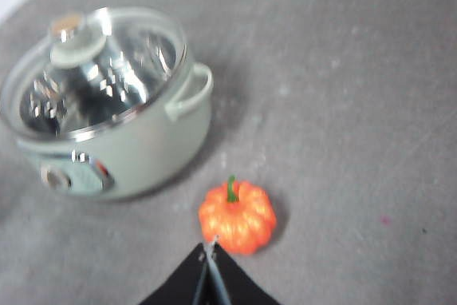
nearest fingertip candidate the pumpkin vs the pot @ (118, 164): the pumpkin
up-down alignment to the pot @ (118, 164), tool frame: 0.053 m down
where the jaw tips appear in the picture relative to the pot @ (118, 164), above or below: below
